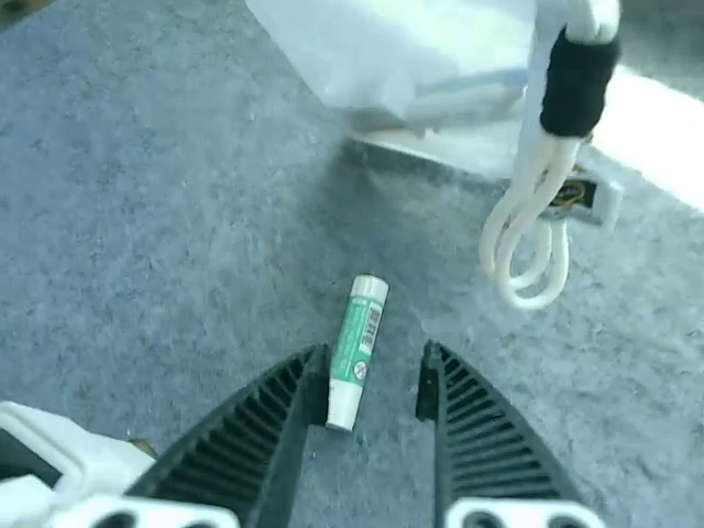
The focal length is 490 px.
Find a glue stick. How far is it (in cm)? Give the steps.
Position in the image: (358, 350)
Endpoints: (334, 427), (372, 275)
Size in the image = sqrt((372 - 334)^2 + (427 - 275)^2) = 157 px
Actual size: about 8.3 cm
Depth = focal length * actual size / size in the image = 490 * 8.3 / 157 = 25.9 cm
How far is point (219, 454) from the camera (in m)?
0.088
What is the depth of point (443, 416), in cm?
9.9
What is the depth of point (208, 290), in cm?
30.3
